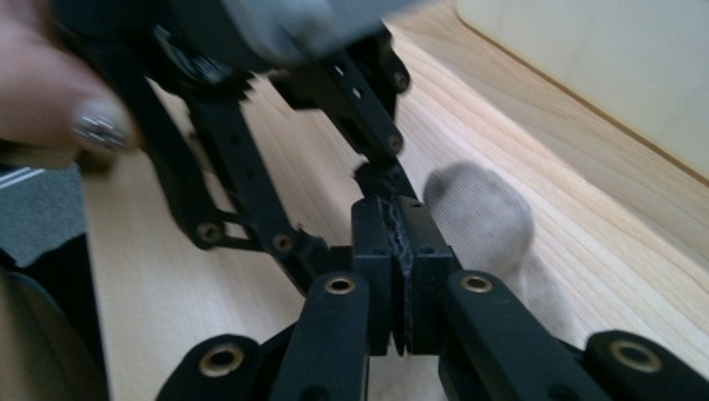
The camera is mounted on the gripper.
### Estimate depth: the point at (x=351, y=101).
About 11.9 cm.

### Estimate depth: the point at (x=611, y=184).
About 17.9 cm.

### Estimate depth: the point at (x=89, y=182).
About 20.9 cm.

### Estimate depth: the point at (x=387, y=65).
About 12.5 cm.

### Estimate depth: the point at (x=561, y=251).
About 16.2 cm.

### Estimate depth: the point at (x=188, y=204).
About 9.2 cm.

